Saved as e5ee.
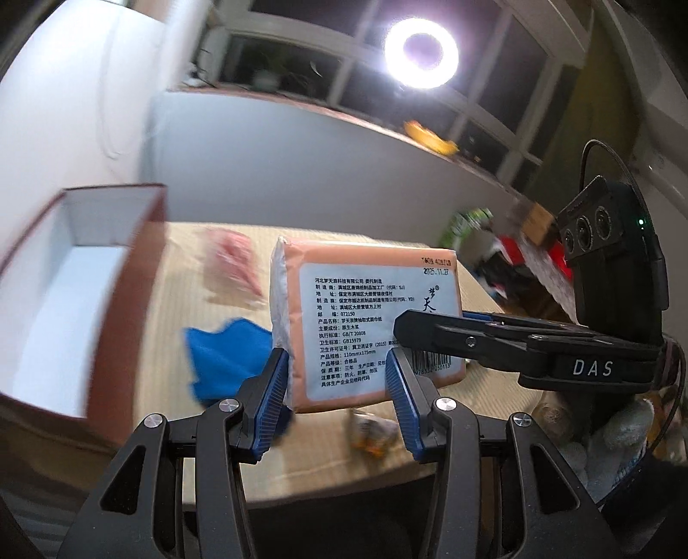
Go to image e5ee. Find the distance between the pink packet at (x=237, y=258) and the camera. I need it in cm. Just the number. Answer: 29.2
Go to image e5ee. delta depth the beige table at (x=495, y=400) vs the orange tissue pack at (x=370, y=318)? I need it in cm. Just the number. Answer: 18.5
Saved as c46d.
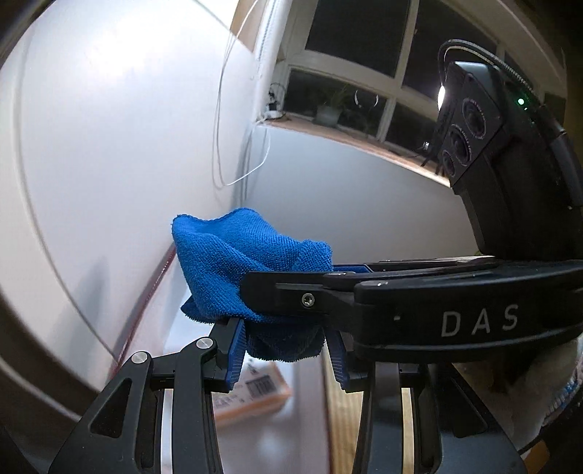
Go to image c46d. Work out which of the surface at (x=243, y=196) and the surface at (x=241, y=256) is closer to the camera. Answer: surface at (x=241, y=256)
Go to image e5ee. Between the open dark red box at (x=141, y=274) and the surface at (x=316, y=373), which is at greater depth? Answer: open dark red box at (x=141, y=274)
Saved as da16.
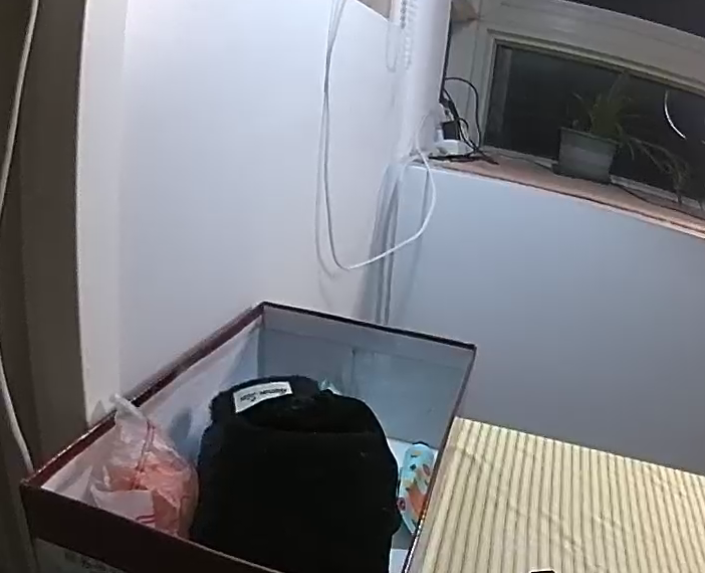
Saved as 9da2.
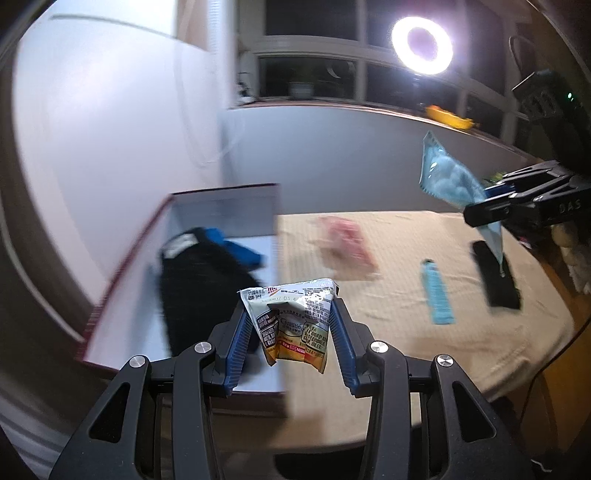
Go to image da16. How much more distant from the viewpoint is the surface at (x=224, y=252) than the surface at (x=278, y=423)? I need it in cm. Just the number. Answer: 9.1
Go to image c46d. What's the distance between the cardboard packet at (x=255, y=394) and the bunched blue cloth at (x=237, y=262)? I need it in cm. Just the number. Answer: 16.1
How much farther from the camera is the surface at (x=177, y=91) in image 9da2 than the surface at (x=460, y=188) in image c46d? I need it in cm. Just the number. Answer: 22.1
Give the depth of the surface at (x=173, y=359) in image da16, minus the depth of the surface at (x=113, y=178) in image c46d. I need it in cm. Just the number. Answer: 25.8
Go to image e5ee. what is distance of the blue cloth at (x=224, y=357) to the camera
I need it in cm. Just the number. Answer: 20.3
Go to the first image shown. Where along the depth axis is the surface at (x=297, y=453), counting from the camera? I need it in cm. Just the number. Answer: 19.9
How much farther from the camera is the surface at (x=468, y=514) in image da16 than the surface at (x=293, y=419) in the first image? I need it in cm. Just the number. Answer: 19.7
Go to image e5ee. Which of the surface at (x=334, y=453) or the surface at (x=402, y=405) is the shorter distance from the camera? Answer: surface at (x=402, y=405)
